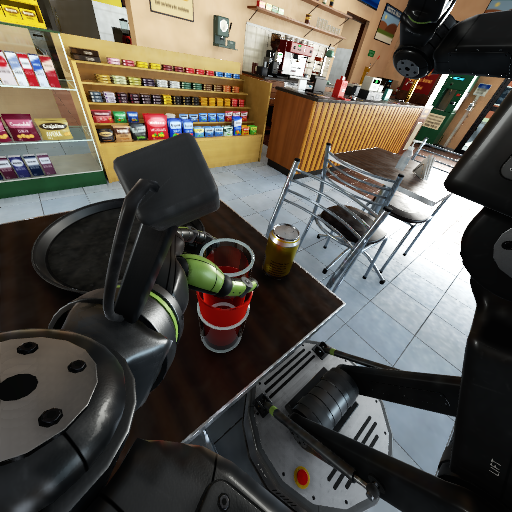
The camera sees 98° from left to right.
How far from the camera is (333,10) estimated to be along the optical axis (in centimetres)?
409.8

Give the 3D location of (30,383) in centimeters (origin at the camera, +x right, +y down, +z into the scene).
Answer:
(-6.5, 3.7, 6.3)

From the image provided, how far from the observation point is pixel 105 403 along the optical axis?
0.070 m

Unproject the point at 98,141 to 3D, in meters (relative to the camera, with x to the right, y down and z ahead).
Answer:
(-1.380, -1.003, 1.930)

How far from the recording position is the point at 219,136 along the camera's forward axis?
2635 mm

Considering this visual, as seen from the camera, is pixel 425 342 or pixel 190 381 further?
pixel 425 342

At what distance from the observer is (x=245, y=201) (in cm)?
230.7

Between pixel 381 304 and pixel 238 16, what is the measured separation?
4.640m

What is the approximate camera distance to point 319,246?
6.282 feet

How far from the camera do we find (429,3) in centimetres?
37.7

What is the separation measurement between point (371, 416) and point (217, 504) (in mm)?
976

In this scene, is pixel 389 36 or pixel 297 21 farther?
pixel 389 36

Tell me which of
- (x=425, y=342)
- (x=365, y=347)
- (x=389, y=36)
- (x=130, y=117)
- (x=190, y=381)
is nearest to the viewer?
(x=190, y=381)

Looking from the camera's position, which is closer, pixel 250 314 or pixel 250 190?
pixel 250 314

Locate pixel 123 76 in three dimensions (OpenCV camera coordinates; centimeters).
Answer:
(-126.2, -171.0, 209.9)

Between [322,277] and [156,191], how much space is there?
5.472 feet

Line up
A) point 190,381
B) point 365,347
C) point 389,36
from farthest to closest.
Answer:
point 389,36 > point 365,347 > point 190,381

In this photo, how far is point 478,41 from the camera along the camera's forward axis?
1.270 ft

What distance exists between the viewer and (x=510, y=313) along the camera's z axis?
0.263m

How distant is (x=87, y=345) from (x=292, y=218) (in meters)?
2.191

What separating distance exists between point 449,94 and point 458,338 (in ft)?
22.374

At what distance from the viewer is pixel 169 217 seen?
0.068 meters

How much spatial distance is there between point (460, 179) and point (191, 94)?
310.6cm
